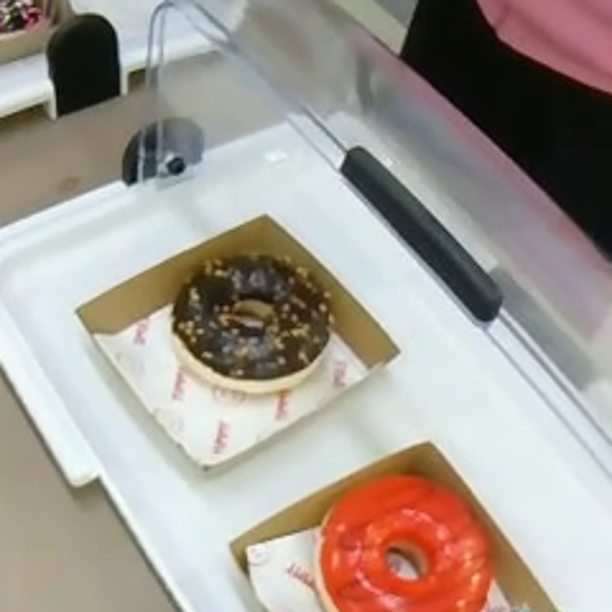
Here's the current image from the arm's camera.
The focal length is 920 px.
(1) i wonder if the chocolate donut seen at <253, 312> is wider than 7 cm
Answer yes or no.
Solution: yes
(2) Tell me the distance from the viewpoint to the chocolate donut seen at <253, 312>. Report lengths in centimetres. Leave out the unit.
Solution: 53.7
